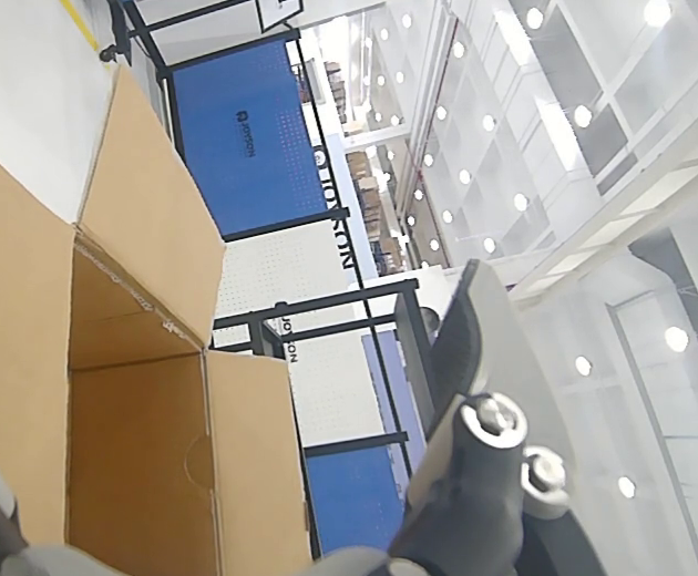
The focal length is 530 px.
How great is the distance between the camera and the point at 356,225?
3.57 meters

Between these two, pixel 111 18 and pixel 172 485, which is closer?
pixel 172 485

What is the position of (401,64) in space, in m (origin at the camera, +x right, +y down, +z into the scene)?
(0.539, -2.239, 5.455)

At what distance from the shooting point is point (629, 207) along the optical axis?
5.02 m

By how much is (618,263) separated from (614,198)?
0.91 m

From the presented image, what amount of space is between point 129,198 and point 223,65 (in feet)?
12.31

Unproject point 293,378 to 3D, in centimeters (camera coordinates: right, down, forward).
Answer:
(-33.0, 53.7, 322.6)

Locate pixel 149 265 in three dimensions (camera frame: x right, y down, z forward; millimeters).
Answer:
(-143, -15, 367)

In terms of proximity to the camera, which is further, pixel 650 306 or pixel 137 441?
pixel 650 306

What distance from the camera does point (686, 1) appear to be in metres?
4.46

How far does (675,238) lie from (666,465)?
2072 mm

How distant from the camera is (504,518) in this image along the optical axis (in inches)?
3.02

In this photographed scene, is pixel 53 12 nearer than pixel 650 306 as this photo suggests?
Yes

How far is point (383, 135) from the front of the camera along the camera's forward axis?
18.355 ft

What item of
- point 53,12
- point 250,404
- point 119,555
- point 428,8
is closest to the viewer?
point 119,555

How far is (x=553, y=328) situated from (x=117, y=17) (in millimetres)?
5315

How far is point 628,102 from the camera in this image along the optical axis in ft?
16.15

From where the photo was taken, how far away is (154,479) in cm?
50.6

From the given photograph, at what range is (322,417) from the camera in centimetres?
319.5

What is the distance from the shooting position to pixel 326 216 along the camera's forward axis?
3.34 meters

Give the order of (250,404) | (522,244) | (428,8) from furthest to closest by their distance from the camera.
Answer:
(522,244)
(428,8)
(250,404)

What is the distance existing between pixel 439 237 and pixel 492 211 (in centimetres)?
60.3

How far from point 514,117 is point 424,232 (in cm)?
139.3
